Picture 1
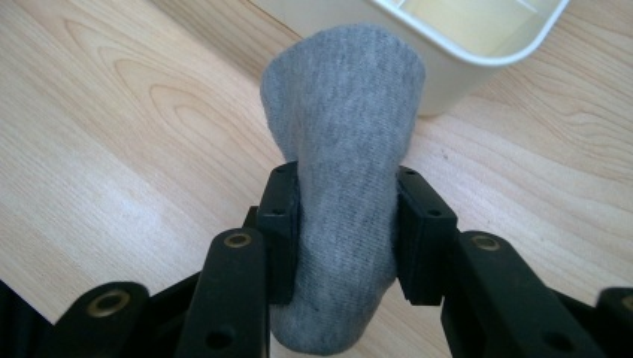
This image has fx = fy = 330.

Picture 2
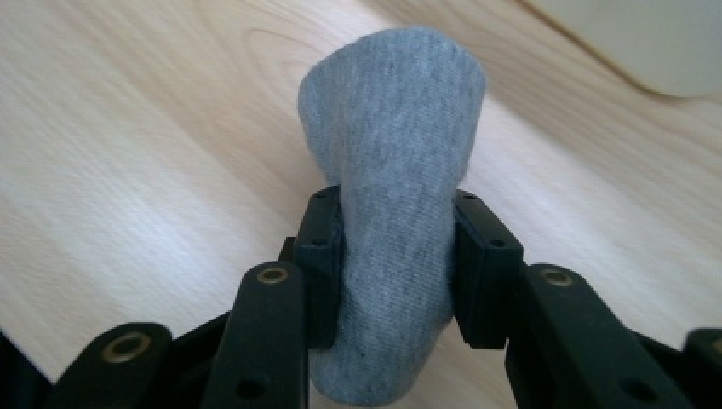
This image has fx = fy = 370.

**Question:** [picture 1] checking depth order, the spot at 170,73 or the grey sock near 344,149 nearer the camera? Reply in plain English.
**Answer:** Should be the grey sock near 344,149.

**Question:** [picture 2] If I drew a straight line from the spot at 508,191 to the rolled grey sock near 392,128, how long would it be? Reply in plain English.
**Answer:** Around 7.7 centimetres.

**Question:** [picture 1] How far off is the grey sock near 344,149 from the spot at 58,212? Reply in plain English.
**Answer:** I get 19.5 centimetres.

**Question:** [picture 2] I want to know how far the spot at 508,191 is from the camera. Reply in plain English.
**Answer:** 13.8 centimetres, roughly.

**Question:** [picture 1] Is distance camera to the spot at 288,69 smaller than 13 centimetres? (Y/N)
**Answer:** Y.

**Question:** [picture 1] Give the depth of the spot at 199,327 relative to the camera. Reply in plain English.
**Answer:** It's about 4.9 centimetres away.

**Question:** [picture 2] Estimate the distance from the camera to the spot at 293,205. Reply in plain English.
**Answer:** Maybe 13.7 centimetres.

